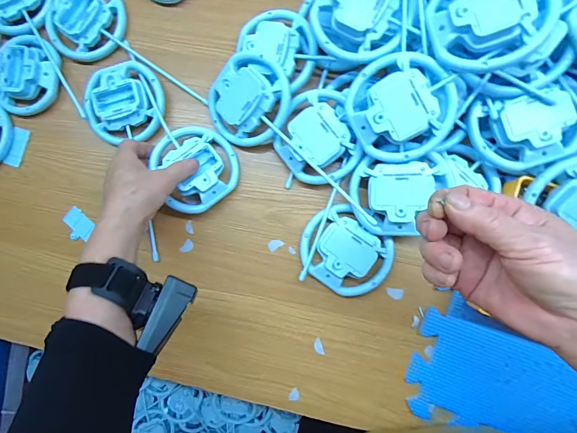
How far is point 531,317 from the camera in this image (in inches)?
8.81

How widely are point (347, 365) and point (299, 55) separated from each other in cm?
36.7

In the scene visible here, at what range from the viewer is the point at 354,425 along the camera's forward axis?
0.406 m

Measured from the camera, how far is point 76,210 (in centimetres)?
43.0

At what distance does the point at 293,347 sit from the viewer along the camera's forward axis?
41.3 cm

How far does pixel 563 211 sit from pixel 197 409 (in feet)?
2.814

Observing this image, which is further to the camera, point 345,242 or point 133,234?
point 345,242

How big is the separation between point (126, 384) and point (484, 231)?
29.2 centimetres

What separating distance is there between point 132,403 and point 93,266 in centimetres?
11.9

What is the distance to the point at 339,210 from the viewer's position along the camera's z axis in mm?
404

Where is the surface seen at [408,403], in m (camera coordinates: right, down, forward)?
(0.135, 0.213, 0.398)

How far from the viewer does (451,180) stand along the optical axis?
36.8 centimetres

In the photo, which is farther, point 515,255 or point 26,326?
point 26,326

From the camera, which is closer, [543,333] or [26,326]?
[543,333]

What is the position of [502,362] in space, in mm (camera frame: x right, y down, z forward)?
(234, 161, 397)

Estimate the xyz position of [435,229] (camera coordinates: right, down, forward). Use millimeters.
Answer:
(98, 9, 239)

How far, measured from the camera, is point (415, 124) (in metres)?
0.340

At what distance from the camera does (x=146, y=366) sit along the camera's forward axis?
285mm

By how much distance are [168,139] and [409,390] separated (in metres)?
0.409

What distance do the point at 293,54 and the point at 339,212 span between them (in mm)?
191

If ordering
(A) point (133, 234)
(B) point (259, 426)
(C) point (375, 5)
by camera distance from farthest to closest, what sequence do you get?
(B) point (259, 426) > (C) point (375, 5) > (A) point (133, 234)

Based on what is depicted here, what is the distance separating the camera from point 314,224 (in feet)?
1.333

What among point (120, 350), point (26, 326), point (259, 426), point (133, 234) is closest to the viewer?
point (120, 350)
